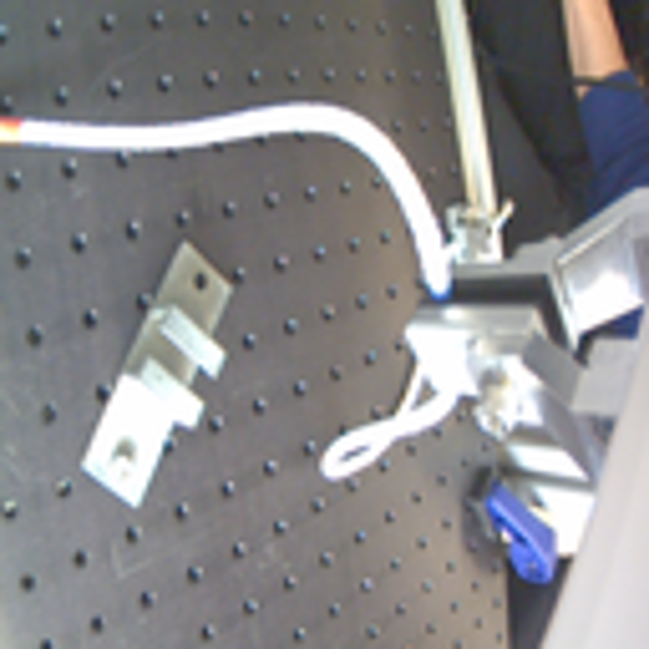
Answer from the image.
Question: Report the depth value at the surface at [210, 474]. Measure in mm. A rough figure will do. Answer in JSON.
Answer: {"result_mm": 242}

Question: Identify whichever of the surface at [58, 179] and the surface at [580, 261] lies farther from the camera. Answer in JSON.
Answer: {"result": "surface at [58, 179]"}

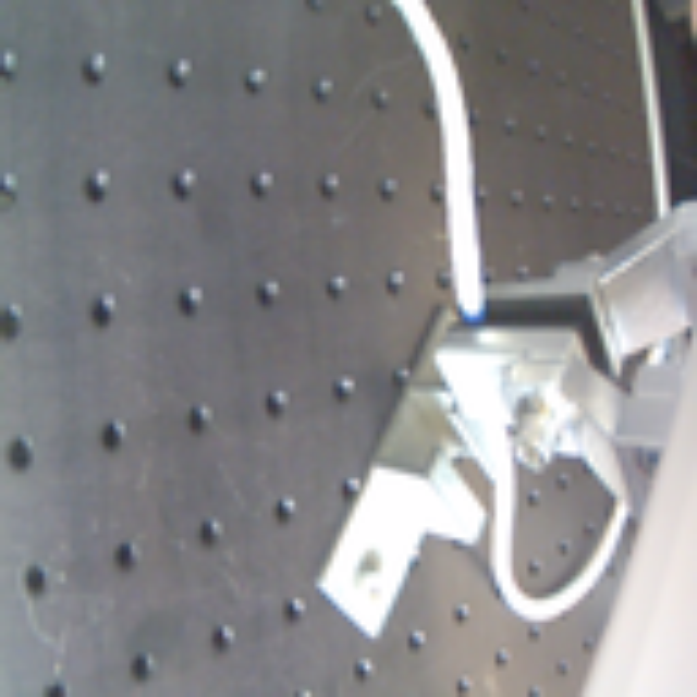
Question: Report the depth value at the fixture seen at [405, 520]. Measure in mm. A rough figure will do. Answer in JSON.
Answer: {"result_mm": 191}

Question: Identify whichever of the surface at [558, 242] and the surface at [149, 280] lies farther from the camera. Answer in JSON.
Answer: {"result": "surface at [558, 242]"}

